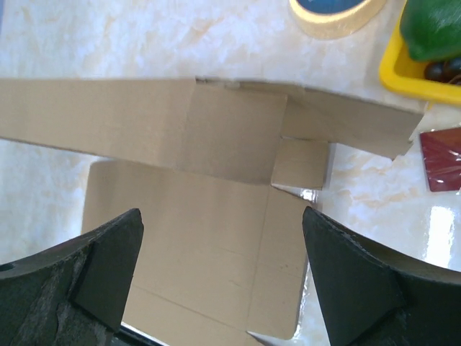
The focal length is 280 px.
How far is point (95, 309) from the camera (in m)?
0.09
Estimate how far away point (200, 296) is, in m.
0.37
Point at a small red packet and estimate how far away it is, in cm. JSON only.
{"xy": [441, 158], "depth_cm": 26.7}
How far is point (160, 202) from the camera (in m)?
0.41
